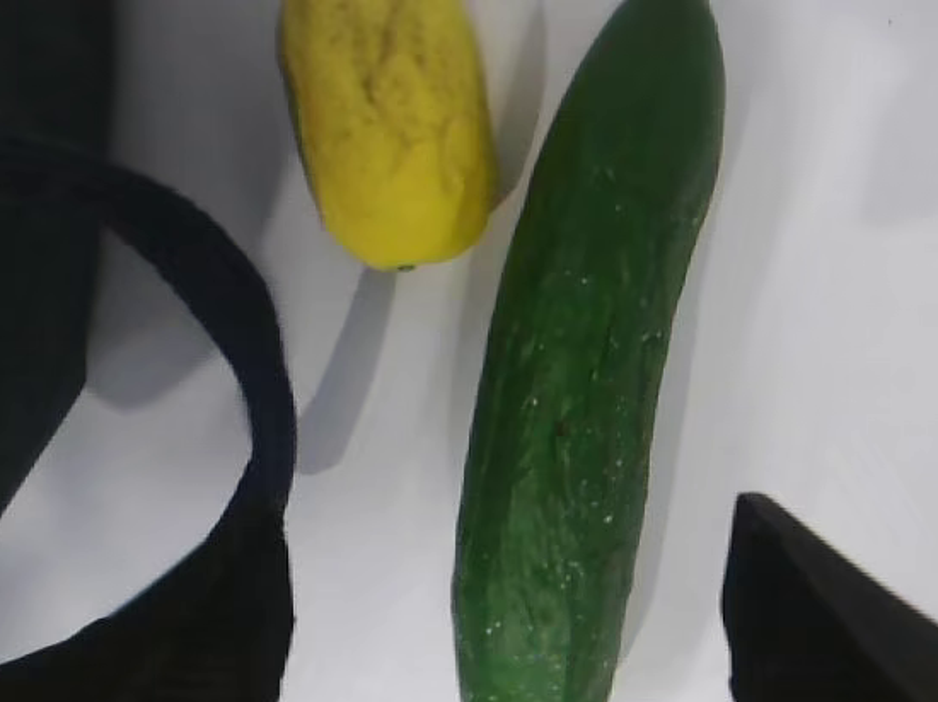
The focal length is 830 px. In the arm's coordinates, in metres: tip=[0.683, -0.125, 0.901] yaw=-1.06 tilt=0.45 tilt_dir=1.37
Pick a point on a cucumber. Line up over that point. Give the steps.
Cucumber: at (584, 394)
Where the gripper would land: (592, 460)
Gap right in the picture ≈ -0.002 m
Gap up in the picture ≈ 0.014 m
Picture right, in the arm's axes = (cos(yaw), sin(yaw)) = (cos(-1.06), sin(-1.06)) = (0.489, -0.872)
Picture up, in the arm's axes = (-sin(yaw), cos(yaw)) = (0.872, 0.489)
Move = gap right × picture right + gap up × picture up = -0.002 × (0.489, -0.872) + 0.014 × (0.872, 0.489) = (0.011, 0.009) m
Goal = tip + move = (0.683, -0.125) + (0.011, 0.009) = (0.694, -0.116) m
Length of the move = √(0.011² + 0.009²) = 0.014 m
Lined up already (within 0.02 m)? 0.014 < 0.02, so yes
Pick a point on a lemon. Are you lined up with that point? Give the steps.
Lemon: at (389, 128)
Where the gripper would land: (592, 460)
Gap right in the picture ≈ -0.045 m
Gap up in the picture ≈ 0.070 m
Picture right, in the arm's axes = (cos(yaw), sin(yaw)) = (cos(-1.06), sin(-1.06)) = (0.489, -0.872)
Picture up, in the arm's axes = (-sin(yaw), cos(yaw)) = (0.872, 0.489)
Move = gap right × picture right + gap up × picture up = -0.045 × (0.489, -0.872) + 0.070 × (0.872, 0.489) = (0.039, 0.073) m
Goal = tip + move = (0.683, -0.125) + (0.039, 0.073) = (0.722, -0.052) m
Length of the move = √(0.039² + 0.073²) = 0.083 m
Lined up (within 0.02 m)? 0.083 ≥ 0.02, so no
